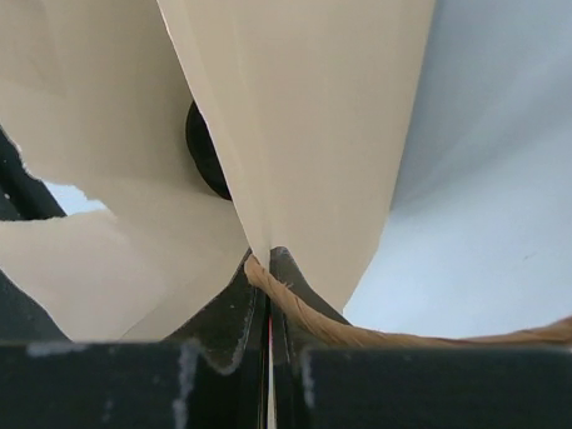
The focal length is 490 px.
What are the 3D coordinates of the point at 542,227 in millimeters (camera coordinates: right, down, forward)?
(174, 8, 335)

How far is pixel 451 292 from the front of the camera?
359 millimetres

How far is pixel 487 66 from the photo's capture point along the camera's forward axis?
0.33 metres

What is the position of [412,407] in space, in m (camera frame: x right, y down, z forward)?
(0.008, 0.012, 0.032)

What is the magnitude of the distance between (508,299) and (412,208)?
92 millimetres

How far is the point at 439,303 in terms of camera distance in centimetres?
36.3

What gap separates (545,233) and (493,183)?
4.8 cm

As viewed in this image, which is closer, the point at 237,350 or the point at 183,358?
the point at 183,358

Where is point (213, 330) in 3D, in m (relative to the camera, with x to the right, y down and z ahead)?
(-0.012, 0.020, 0.083)

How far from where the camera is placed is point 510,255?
13.53 inches

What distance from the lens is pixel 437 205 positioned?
1.155 feet

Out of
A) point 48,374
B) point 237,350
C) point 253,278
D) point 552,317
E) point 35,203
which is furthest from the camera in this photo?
point 35,203

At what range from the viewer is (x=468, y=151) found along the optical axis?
0.34m

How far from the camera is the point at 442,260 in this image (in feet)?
1.17

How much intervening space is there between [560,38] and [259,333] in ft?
1.06

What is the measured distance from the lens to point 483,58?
0.33 meters

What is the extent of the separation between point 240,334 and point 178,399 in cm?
4.9

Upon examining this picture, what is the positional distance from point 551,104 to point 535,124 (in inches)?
0.62

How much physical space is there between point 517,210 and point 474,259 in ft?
0.14

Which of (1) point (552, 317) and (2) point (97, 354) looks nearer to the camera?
(2) point (97, 354)

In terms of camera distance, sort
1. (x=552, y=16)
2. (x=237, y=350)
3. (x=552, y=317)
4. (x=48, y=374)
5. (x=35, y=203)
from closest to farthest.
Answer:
(x=48, y=374), (x=237, y=350), (x=552, y=16), (x=552, y=317), (x=35, y=203)

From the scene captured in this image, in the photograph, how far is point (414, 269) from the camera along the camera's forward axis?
36.4 cm

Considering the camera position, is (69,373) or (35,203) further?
(35,203)
